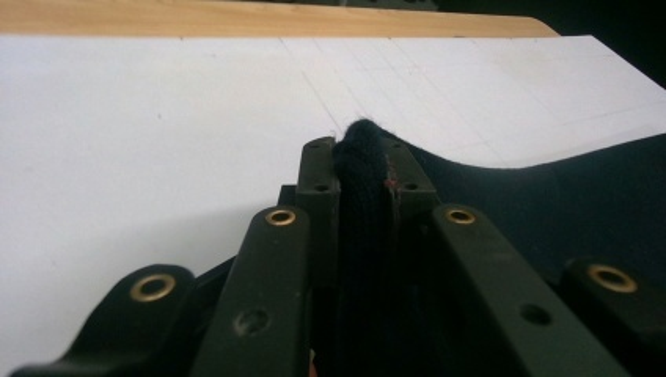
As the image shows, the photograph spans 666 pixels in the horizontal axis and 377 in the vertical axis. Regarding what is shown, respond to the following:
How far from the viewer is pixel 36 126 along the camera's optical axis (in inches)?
6.91

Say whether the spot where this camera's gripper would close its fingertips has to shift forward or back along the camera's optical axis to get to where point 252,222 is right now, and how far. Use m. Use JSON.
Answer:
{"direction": "back", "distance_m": 0.031}

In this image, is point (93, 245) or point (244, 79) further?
point (244, 79)

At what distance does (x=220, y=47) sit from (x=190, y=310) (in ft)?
0.81

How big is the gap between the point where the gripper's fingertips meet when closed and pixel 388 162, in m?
0.01

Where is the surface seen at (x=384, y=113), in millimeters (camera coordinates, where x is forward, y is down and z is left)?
(265, -58, -39)

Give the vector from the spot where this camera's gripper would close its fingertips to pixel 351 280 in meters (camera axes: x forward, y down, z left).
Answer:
(-0.020, 0.028, 0.000)

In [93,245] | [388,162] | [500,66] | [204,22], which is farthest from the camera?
[500,66]

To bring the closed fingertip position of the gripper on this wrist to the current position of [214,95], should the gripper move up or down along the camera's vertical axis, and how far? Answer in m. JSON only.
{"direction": "up", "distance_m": 0.058}

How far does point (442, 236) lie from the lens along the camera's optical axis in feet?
0.23

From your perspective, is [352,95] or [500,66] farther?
[500,66]

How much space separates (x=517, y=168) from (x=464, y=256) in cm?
22.6

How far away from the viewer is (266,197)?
0.19 meters

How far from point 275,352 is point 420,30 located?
459mm

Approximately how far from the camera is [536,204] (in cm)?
23.6

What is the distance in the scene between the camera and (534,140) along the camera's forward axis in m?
0.30

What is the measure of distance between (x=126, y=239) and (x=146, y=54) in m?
0.15

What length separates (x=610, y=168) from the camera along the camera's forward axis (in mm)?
282

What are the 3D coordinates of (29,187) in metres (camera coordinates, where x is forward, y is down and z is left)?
(0.155, -0.001, 0.139)

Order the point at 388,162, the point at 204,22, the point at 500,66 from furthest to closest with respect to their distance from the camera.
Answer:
the point at 500,66, the point at 204,22, the point at 388,162

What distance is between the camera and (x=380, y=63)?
0.31 meters

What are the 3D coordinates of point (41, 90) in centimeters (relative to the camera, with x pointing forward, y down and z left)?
(19.1, -5.6, 16.5)

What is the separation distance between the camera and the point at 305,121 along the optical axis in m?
0.23

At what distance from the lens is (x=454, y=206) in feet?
0.27

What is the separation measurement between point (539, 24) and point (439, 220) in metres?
0.67

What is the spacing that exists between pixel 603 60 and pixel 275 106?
0.53 meters

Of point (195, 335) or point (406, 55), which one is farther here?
point (406, 55)
